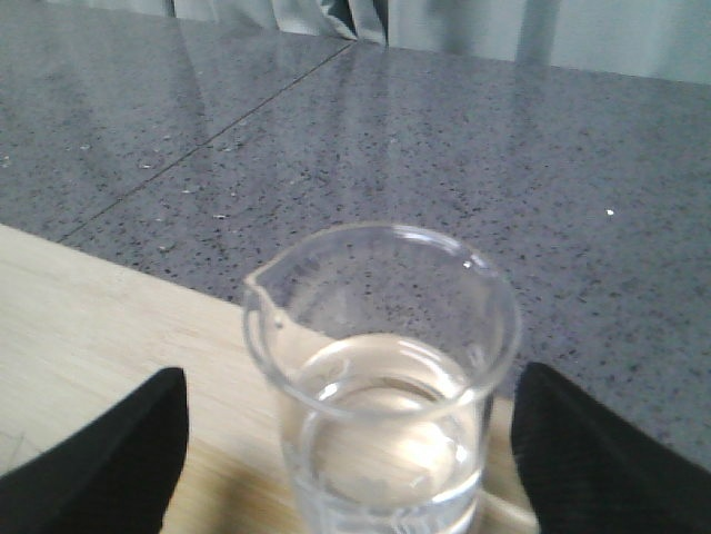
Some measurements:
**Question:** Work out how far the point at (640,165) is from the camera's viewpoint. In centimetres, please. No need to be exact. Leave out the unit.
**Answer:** 29

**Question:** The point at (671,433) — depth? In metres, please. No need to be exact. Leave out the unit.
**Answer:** 0.16

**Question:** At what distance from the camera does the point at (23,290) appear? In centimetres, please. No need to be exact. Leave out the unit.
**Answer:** 19

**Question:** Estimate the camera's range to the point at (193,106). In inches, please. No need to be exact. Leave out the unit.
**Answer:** 14

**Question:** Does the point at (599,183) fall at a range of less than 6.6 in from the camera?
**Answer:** no

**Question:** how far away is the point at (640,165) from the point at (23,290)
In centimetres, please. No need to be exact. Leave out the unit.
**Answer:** 29

